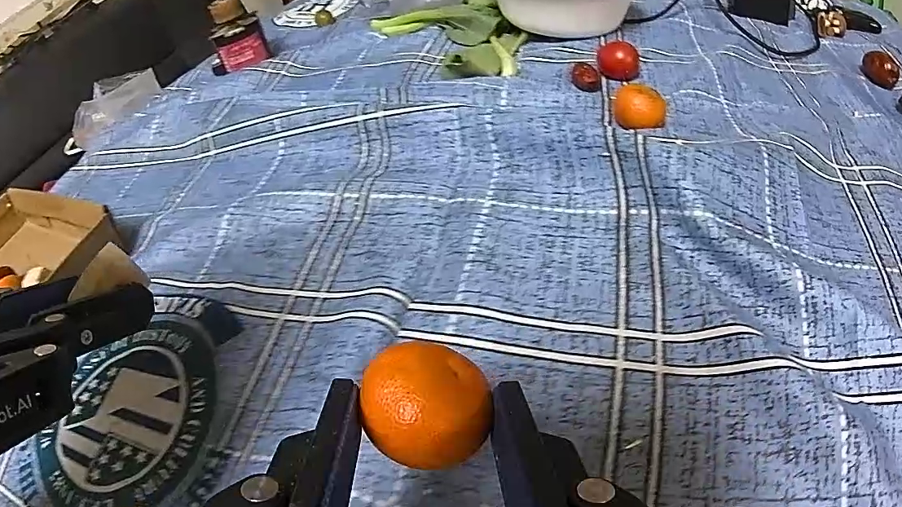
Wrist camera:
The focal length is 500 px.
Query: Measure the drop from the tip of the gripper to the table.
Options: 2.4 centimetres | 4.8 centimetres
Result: 4.8 centimetres
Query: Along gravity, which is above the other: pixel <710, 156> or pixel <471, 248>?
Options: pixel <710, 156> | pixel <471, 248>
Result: pixel <710, 156>
